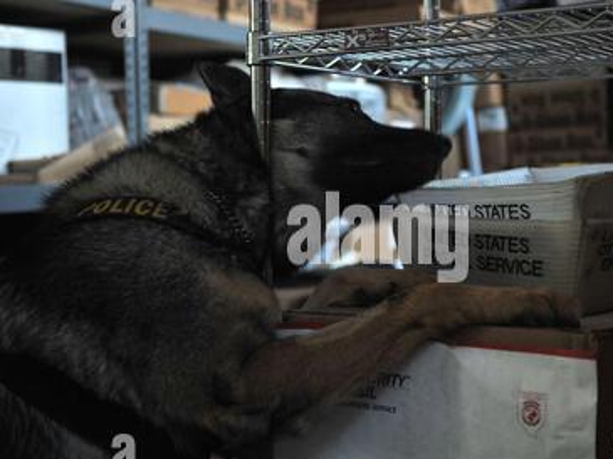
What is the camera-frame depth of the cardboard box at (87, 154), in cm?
178.6
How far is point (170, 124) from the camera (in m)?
2.080
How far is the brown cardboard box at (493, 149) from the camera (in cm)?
313.9
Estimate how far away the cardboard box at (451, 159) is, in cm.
292.2
